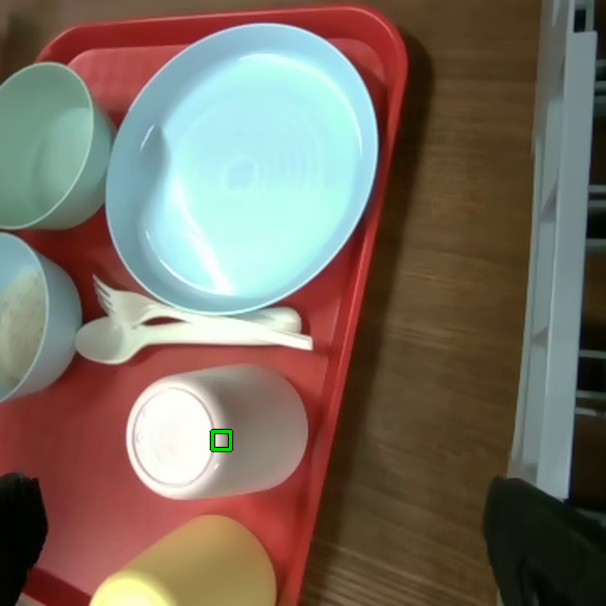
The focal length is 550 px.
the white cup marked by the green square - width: 5.9 cm
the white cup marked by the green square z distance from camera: 24.2 cm
